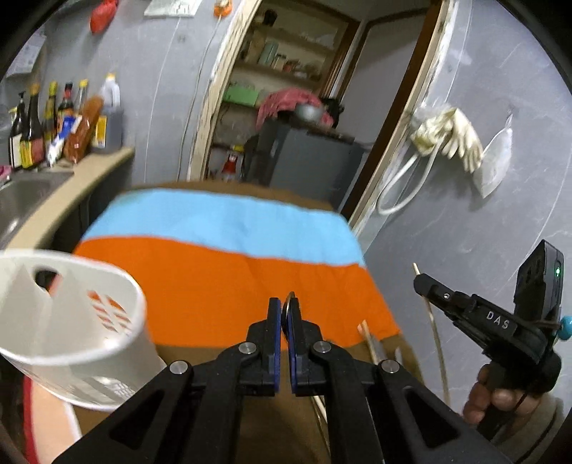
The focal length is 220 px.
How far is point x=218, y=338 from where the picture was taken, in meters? 0.218 meters.
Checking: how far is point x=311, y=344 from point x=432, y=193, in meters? 0.880 meters.
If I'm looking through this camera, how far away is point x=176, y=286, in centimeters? 24.3 centimeters.
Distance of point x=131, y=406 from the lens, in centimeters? 4.1 centimeters.
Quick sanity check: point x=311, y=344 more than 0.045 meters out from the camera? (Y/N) Y.
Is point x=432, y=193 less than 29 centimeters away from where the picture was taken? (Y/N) N.
